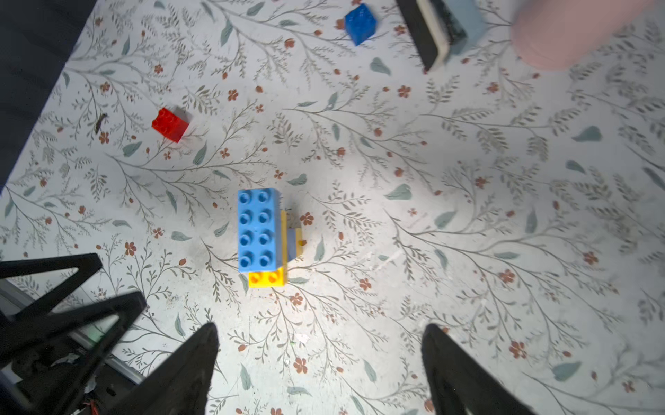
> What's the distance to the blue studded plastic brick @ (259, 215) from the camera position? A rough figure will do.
The blue studded plastic brick @ (259, 215) sits about 19 cm away.
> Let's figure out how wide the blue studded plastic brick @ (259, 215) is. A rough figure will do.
I'd say 3 cm.
